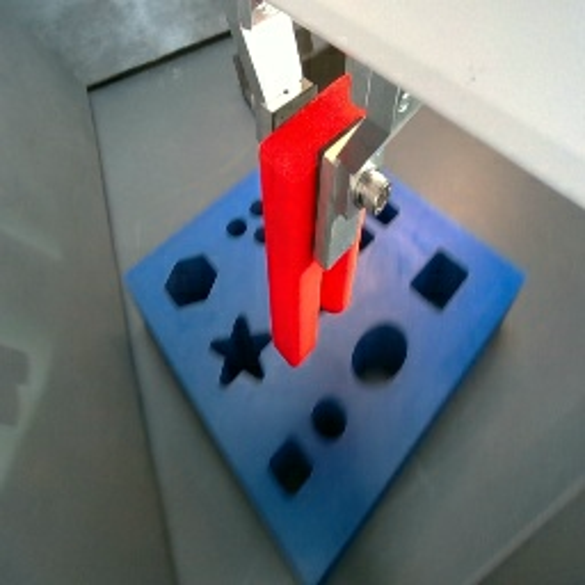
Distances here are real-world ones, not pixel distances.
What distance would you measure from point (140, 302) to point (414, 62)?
25.9 centimetres

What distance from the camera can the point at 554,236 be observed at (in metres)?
0.350

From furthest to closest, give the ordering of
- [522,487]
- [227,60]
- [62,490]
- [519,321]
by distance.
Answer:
1. [227,60]
2. [519,321]
3. [522,487]
4. [62,490]

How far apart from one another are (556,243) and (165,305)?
36.7 centimetres

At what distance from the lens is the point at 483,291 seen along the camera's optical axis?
10.45 inches

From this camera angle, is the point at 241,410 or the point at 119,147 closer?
the point at 241,410

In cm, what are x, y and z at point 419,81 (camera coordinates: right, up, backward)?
(2.7, 3.2, -7.2)

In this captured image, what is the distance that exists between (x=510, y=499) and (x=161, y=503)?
0.246m

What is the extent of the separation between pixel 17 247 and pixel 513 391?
1.344 ft

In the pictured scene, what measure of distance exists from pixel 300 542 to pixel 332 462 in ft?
0.126

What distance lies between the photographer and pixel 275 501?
0.682 feet

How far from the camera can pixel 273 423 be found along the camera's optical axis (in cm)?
23.0

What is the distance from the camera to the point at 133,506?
24.0 centimetres

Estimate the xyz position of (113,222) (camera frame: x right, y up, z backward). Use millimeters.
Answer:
(-197, 62, -406)

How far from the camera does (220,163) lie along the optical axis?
1.454ft

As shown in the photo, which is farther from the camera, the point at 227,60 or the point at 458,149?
the point at 227,60

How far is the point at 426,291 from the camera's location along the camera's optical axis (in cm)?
30.4

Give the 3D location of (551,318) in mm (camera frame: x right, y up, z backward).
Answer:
(231, -15, -307)

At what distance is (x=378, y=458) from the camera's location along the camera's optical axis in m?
0.215

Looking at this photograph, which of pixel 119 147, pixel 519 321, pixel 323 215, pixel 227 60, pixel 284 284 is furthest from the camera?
pixel 227 60

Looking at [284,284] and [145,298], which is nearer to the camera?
[284,284]

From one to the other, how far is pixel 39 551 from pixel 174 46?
1.835 ft

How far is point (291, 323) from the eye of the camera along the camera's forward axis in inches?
6.61
